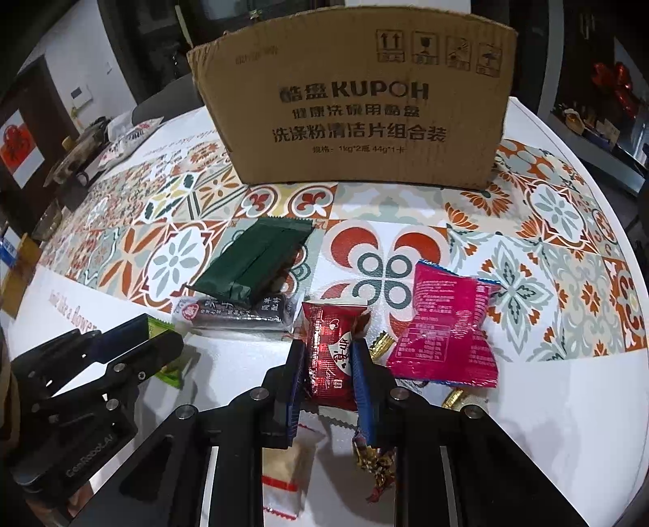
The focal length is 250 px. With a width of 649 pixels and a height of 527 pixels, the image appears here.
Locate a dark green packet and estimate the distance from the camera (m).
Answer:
(252, 264), 0.155 m

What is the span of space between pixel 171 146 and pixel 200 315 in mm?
449

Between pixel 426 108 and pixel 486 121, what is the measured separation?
46mm

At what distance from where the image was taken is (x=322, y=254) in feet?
0.57

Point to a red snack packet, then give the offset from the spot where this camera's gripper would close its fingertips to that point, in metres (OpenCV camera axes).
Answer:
(331,357), offset (0.000, -0.001, -0.019)

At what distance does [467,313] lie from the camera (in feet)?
0.35

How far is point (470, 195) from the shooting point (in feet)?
0.61

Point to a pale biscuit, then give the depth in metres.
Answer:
[286, 466], 0.100 metres

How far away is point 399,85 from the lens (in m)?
0.12

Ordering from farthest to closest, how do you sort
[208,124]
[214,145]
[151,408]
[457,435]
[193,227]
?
1. [208,124]
2. [214,145]
3. [193,227]
4. [151,408]
5. [457,435]

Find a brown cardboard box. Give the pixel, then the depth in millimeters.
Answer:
[357, 106], 142 millimeters

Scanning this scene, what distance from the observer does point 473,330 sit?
10.1 centimetres

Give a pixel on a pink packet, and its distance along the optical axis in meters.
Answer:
(444,333), 0.107 meters

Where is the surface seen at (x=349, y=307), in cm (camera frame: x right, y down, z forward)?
(1.1, 1.4, 12.7)

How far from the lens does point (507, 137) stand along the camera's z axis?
23.9 cm

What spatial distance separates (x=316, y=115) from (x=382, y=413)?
18.5 cm

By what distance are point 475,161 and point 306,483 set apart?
248mm

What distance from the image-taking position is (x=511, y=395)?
105 millimetres

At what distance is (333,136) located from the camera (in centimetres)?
17.0

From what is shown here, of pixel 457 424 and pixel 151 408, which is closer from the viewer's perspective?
pixel 457 424

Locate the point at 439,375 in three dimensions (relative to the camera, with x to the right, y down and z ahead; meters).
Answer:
(0.052, 0.046, 0.104)

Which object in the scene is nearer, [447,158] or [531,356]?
[531,356]

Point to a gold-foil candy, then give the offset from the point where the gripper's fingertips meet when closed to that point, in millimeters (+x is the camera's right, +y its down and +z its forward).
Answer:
(375,464), offset (21, 49, -39)
